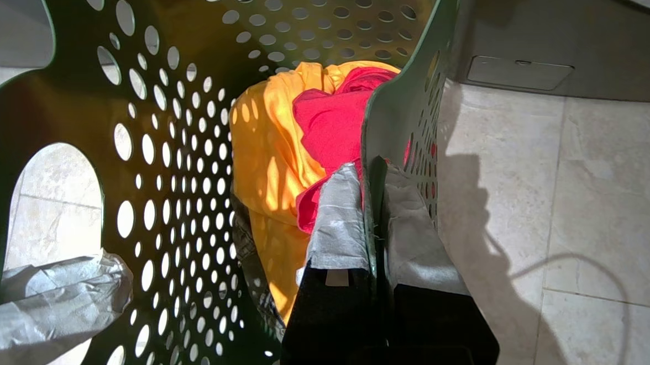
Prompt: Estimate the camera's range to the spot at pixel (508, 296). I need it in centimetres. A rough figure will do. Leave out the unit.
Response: 71

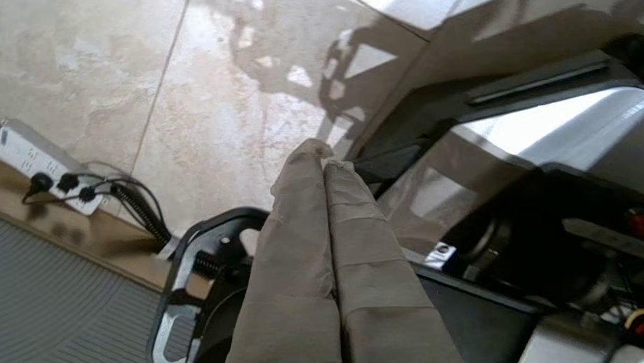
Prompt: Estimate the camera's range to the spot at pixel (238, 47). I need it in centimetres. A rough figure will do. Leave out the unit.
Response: 72

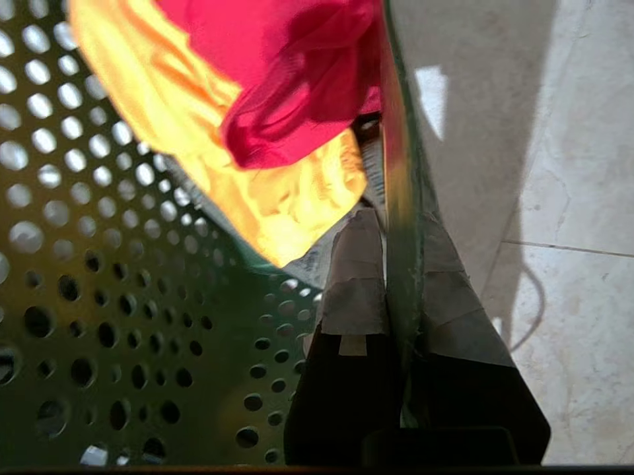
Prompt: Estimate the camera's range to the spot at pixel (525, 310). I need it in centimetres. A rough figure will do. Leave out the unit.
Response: 53

